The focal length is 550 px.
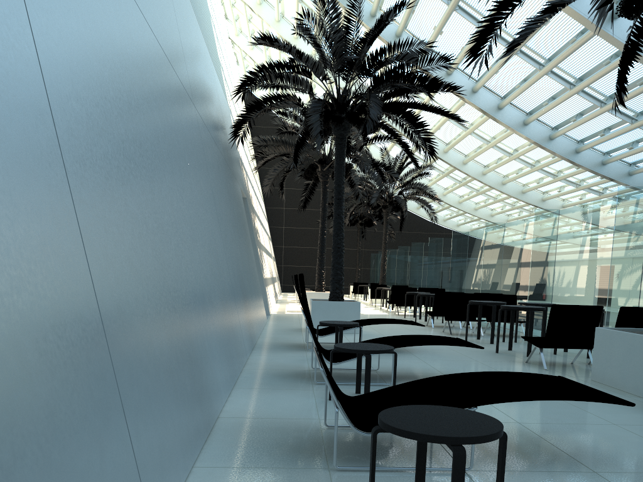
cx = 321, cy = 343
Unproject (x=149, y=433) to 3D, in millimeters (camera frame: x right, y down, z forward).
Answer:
(-792, 421, 2525)

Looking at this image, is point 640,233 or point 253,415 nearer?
point 253,415

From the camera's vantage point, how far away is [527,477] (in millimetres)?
3228

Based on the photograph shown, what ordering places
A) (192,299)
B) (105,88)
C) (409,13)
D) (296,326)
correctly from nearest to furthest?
1. (105,88)
2. (192,299)
3. (296,326)
4. (409,13)

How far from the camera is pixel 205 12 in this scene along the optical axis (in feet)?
41.8

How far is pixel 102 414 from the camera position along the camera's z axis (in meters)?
2.01

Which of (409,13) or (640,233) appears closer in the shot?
(640,233)

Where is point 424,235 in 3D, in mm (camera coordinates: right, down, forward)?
(6770, -7070, 36102)

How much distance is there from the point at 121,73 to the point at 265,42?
705 centimetres

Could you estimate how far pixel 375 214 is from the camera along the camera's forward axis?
31.7 metres

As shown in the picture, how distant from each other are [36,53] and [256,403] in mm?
3287

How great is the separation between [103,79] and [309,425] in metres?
2.63

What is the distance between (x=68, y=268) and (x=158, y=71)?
11.3ft

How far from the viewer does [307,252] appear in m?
35.8

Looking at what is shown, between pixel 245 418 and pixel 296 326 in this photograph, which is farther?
pixel 296 326

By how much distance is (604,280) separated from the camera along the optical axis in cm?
943

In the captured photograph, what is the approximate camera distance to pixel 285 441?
3777 millimetres

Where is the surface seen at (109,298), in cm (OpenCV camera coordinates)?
(-90, -19, 234)

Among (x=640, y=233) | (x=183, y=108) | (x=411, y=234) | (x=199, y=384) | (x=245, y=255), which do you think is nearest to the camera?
(x=199, y=384)

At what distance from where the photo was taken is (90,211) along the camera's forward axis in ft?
7.58

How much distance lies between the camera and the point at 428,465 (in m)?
3.38

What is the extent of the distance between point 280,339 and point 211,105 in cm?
418

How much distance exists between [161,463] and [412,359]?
18.4ft
